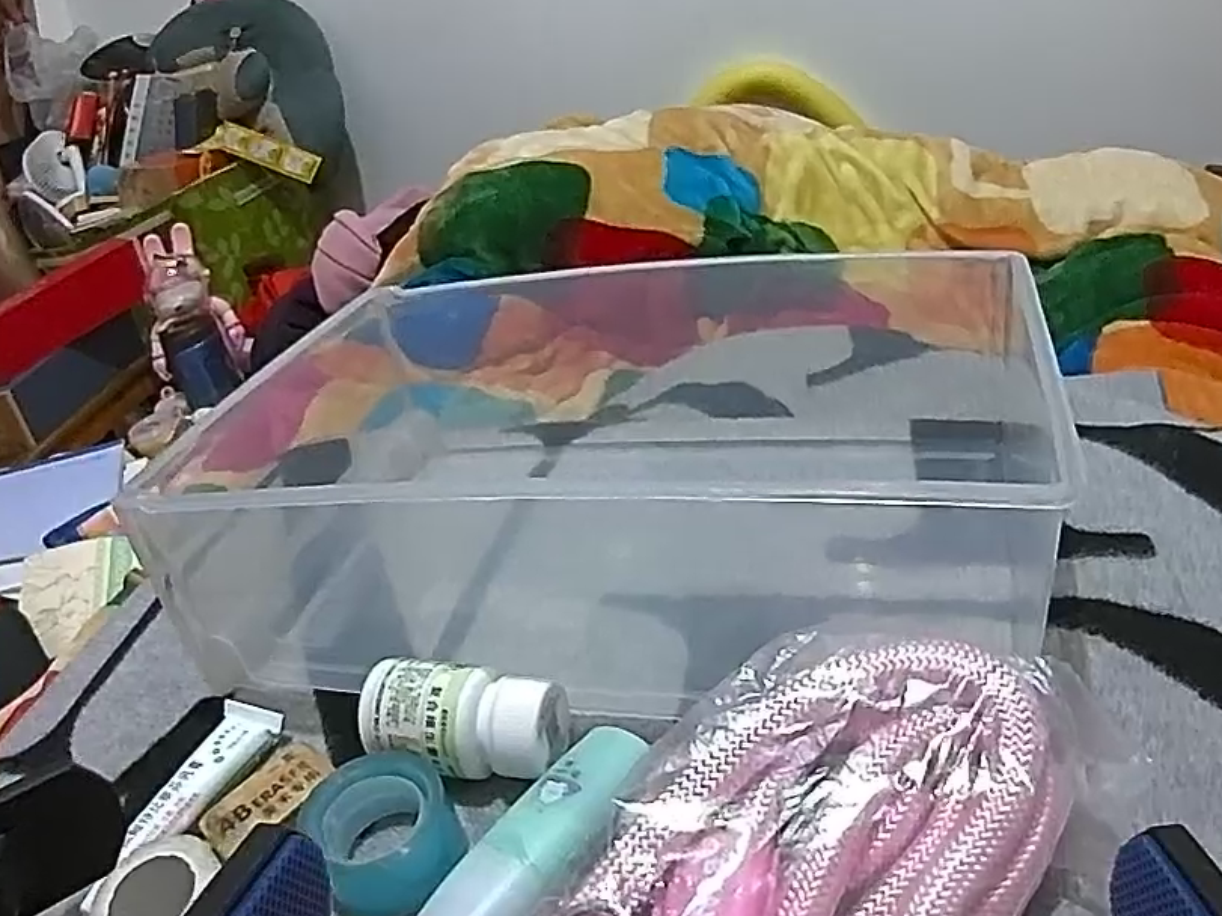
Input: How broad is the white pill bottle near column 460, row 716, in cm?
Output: Probably around 2.7 centimeters.
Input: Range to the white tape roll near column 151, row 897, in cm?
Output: Looks like 18.5 centimeters.
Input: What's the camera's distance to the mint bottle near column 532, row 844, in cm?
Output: I'd say 19.4 centimeters.
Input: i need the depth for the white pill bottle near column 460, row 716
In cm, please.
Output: I'd estimate 21.7 centimeters.
